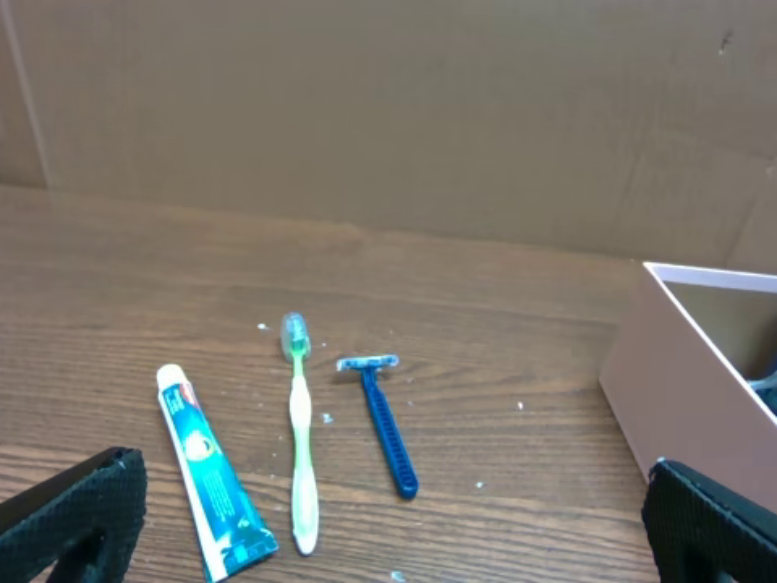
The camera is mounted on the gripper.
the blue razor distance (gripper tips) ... 276 mm
